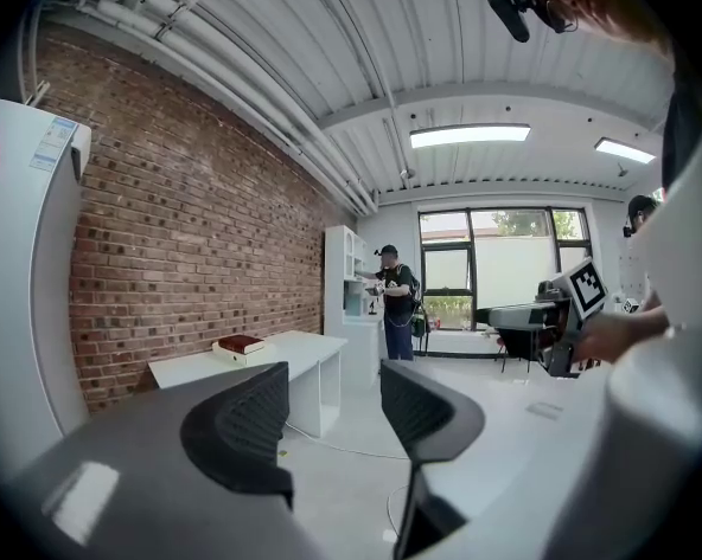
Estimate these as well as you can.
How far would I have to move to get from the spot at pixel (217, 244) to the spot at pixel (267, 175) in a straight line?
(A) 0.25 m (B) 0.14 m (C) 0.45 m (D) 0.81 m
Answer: (D)
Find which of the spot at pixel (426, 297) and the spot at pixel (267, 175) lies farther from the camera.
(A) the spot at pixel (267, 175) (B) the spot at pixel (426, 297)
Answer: (B)
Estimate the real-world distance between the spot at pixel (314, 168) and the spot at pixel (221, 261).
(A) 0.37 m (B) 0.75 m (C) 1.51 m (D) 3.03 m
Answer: (C)
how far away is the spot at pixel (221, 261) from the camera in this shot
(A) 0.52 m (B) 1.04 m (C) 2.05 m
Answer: (B)
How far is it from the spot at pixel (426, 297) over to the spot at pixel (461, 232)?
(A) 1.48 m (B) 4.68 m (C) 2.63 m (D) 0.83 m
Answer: (A)
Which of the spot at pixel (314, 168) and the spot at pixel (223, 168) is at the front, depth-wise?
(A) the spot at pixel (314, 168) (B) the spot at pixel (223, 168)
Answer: (B)
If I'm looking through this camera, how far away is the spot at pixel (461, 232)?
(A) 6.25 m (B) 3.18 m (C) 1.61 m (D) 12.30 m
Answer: (B)
